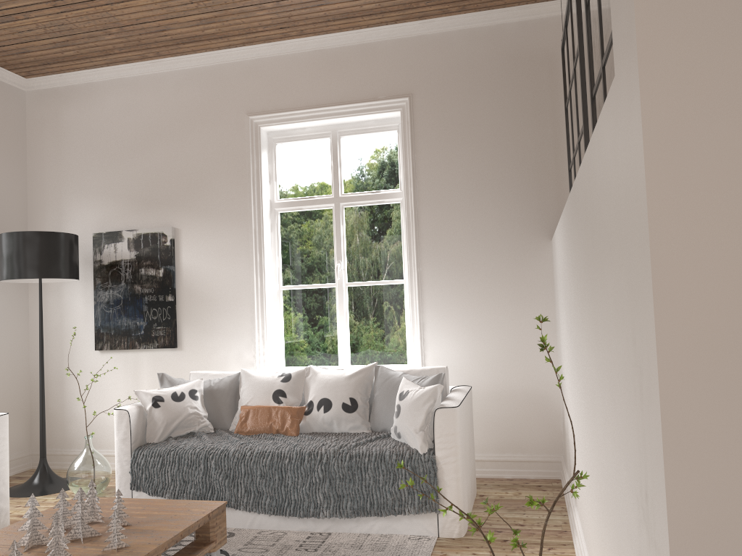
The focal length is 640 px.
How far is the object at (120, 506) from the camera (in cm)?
259.5
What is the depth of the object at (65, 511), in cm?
258.0
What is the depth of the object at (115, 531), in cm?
233.4
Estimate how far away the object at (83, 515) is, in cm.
246.2
